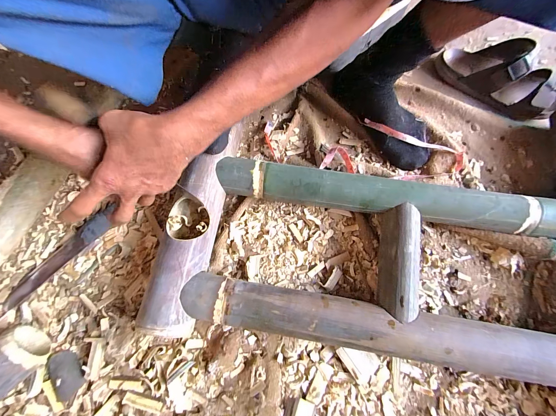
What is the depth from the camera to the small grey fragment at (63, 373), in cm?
37.8
